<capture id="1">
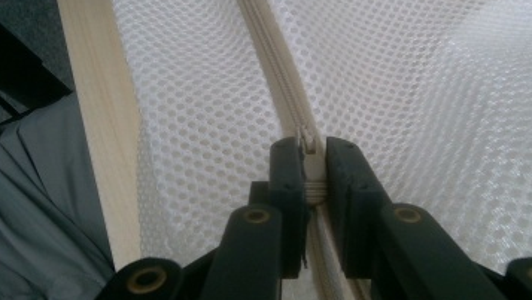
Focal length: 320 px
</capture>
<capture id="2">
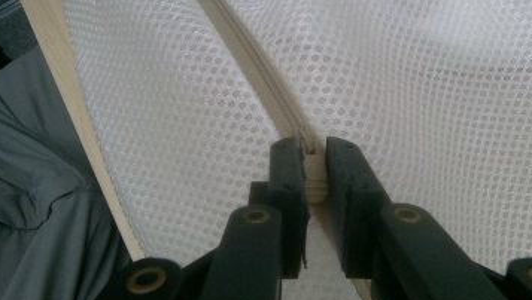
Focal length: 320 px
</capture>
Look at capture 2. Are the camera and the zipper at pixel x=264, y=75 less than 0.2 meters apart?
yes

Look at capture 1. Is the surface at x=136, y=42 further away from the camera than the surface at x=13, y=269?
no

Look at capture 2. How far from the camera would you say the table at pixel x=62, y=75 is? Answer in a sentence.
The table at pixel x=62, y=75 sits about 0.219 meters away.

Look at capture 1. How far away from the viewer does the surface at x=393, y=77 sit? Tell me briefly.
About 0.131 meters from the camera.

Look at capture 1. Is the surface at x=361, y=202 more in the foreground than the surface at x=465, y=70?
yes

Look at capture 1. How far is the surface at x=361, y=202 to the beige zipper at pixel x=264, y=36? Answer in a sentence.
My estimate is 0.083 meters.

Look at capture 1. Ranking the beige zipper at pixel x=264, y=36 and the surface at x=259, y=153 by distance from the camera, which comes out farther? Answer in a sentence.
The beige zipper at pixel x=264, y=36 is further.

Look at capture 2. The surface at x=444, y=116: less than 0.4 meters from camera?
yes

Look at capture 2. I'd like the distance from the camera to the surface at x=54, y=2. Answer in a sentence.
The camera is 0.238 meters from the surface at x=54, y=2.

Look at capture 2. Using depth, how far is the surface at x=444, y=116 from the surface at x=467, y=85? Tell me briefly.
0.023 meters or so.

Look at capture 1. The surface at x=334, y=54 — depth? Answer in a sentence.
The surface at x=334, y=54 sits about 0.133 meters away.

